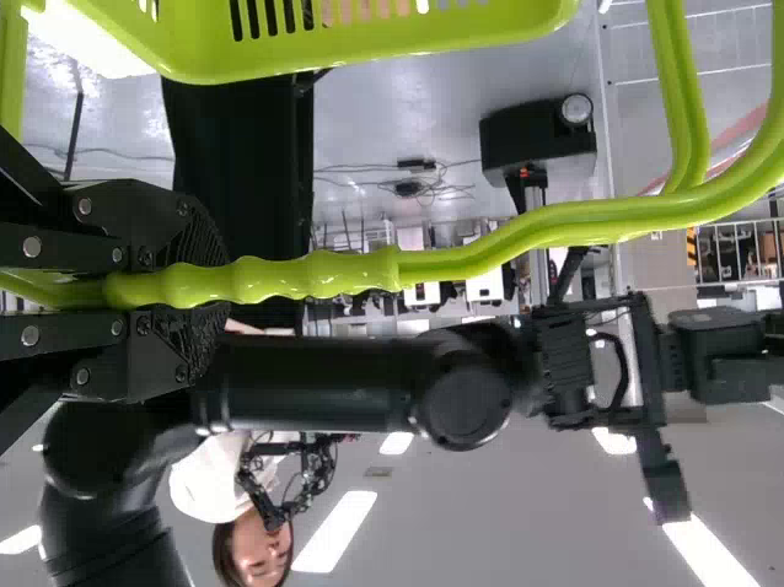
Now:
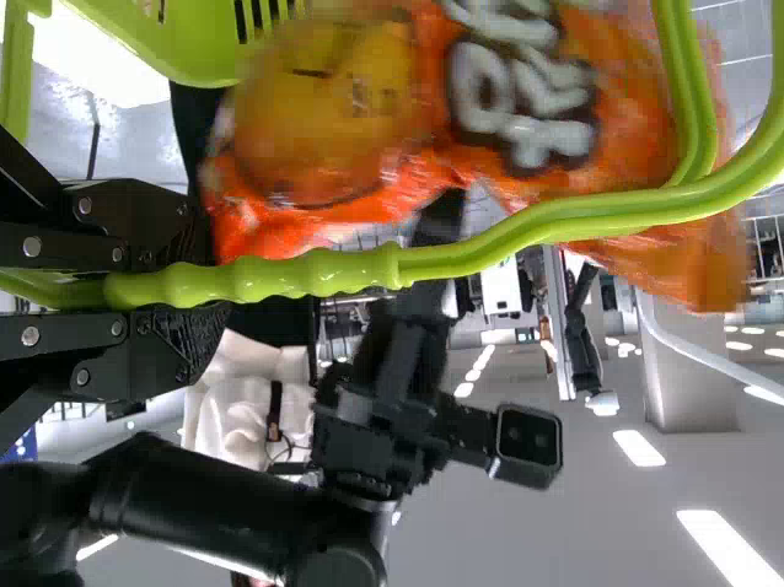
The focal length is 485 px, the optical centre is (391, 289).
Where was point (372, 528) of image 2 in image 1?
moved
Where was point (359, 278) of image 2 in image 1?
moved
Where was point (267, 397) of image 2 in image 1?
hidden
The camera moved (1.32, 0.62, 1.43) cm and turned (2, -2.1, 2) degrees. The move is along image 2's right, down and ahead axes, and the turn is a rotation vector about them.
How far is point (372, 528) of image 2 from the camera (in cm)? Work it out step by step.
In image 1: it moved, so can't triangulate
Estimated depth ≈ 29.9 cm
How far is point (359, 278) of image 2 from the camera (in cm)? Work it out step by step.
In image 1: it moved, so can't triangulate
Estimated depth ≈ 14.3 cm
